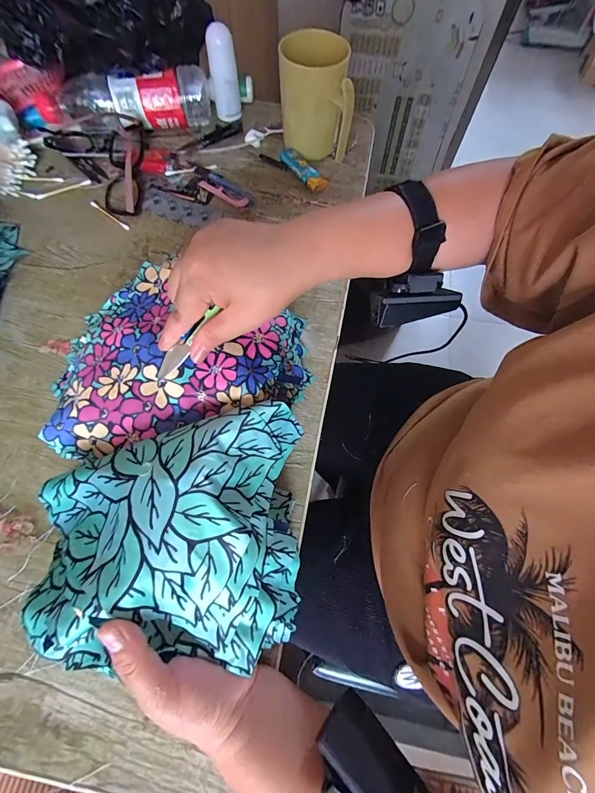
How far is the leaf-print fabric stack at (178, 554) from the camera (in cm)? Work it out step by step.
Endpoints: (23, 608), (298, 608)
Physical span ≈ 20.3 cm
Span in pixels = 298 − 23 = 275 px
Focal length ≈ 340 px
Distance = focal length × physical span / span in pixels = 340 × 20.3 / 275 = 25.1 cm
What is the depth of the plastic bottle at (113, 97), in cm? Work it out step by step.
Endpoints: (37, 104), (210, 96)
Physical span ≈ 23.5 cm
Span in pixels = √((210 − 37)² + (104 − 96)²) = 173 px
Distance = focal length × physical span / span in pixels = 340 × 23.5 / 173 = 46.2 cm
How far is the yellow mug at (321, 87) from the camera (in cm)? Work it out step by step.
Endpoints: (313, 28), (321, 161)
Physical span ≈ 17.1 cm
Span in pixels = √((321 − 313)² + (161 − 28)²) = 133 px
Distance = focal length × physical span / span in pixels = 340 × 17.1 / 133 = 43.7 cm
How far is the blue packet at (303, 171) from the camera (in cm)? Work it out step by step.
Endpoints: (281, 150), (323, 190)
Physical span ≈ 7.8 cm
Span in pixels = √((323 − 281)² + (190 − 150)²) = 58 px
Distance = focal length × physical span / span in pixels = 340 × 7.8 / 58 = 45.7 cm
